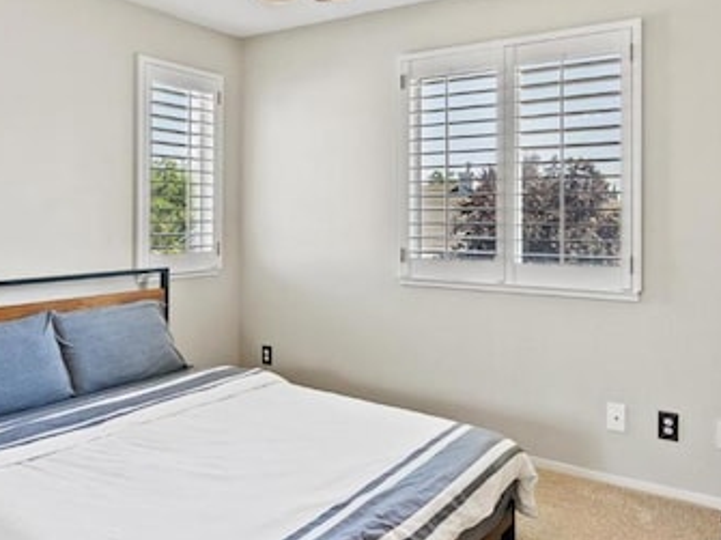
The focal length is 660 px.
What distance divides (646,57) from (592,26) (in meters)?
0.30

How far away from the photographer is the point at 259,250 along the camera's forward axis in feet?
14.5

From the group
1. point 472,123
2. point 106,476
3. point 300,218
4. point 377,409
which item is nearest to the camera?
point 106,476

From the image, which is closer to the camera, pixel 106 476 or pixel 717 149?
pixel 106 476

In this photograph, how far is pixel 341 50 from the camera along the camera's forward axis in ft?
13.0

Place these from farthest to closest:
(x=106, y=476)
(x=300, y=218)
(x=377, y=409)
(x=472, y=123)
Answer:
(x=300, y=218) → (x=472, y=123) → (x=377, y=409) → (x=106, y=476)

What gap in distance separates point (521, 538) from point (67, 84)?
3.06m

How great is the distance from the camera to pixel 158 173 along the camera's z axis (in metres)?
3.86

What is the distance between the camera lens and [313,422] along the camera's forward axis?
269cm

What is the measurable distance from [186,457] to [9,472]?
54 cm

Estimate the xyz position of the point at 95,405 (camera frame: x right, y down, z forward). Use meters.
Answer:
(-1.11, 0.56, 2.78)

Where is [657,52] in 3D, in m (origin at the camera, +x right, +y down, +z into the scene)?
(1.38, -1.02, 3.00)

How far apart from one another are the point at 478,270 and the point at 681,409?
114 cm

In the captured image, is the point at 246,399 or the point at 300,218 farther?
the point at 300,218

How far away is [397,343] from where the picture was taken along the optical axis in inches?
153

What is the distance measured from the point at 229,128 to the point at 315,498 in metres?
2.93

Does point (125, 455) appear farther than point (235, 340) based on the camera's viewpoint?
No

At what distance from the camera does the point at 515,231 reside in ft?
11.2

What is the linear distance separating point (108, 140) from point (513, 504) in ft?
8.98

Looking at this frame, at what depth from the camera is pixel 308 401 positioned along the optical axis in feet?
9.75

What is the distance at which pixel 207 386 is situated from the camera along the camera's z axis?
10.2 feet

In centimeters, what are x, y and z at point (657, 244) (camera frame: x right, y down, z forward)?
(138, -13, 307)

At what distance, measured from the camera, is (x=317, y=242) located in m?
4.15
